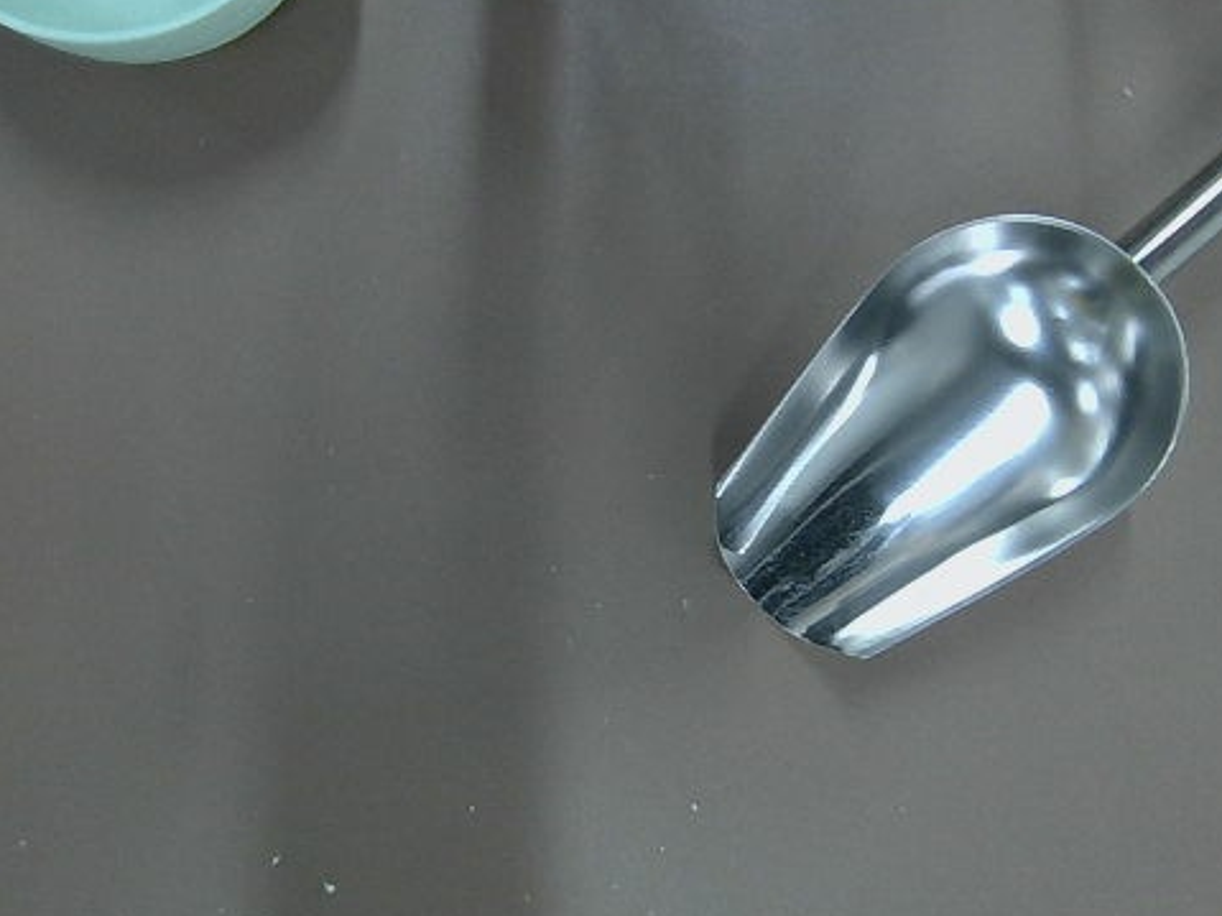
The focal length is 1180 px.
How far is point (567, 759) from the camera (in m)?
0.375
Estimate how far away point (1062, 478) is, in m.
0.352
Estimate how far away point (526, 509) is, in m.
0.383
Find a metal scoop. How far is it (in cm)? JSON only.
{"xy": [993, 406], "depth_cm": 35.7}
